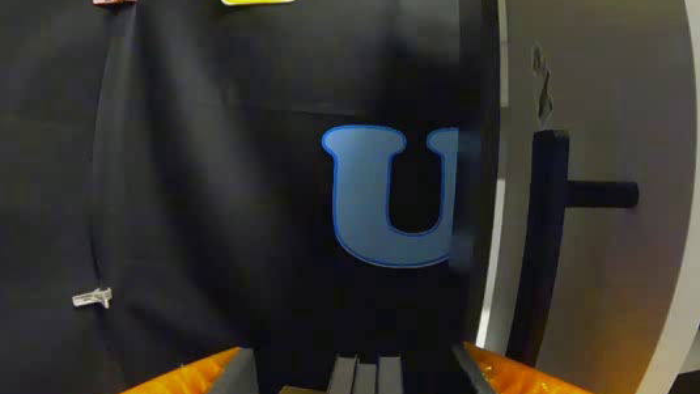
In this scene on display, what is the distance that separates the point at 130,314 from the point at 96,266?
0.162m

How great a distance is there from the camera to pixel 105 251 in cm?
78.7

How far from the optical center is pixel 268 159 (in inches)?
33.94

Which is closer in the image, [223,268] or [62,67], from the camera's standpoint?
[62,67]

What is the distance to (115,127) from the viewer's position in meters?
0.773

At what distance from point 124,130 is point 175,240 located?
0.293 meters

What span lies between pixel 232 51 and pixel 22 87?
1.485 feet

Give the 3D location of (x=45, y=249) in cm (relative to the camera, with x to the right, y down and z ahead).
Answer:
(-55.9, 12.6, 61.8)

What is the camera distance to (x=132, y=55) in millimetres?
780

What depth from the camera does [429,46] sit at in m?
0.822

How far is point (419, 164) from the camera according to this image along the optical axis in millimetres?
856

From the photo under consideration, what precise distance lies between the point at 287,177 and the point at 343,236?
18.5cm

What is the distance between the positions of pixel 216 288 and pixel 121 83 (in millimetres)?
552

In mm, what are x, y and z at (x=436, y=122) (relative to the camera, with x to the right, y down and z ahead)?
(179, -173, 838)

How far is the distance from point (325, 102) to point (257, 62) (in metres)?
0.179

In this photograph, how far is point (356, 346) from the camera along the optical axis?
0.918 metres

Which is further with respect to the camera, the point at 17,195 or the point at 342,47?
the point at 342,47

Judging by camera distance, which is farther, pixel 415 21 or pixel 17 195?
pixel 415 21

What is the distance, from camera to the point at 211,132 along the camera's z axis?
2.770 feet

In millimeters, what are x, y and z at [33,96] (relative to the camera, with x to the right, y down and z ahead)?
(-563, -184, 565)

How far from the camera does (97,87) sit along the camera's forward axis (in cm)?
73.4
